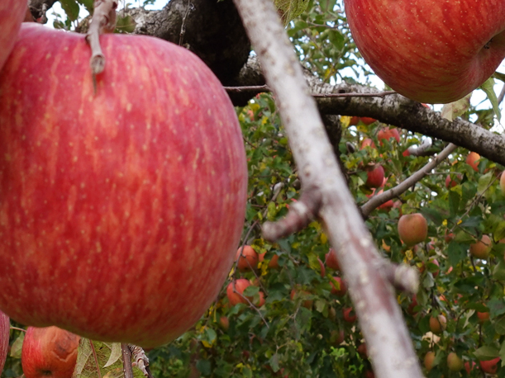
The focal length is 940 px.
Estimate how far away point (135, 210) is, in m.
0.260
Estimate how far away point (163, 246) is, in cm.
26.3
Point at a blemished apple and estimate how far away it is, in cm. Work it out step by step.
Position in the image: (100, 186)
Endpoints: (52, 30), (148, 347)
Span in the image = √((148 − 52)² + (347 − 30)²) = 331 px
Real span ≈ 9.4 cm
Depth = focal length × real span / span in the image = 940 × 9.4 / 331 = 26.7 cm
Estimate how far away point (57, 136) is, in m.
0.261
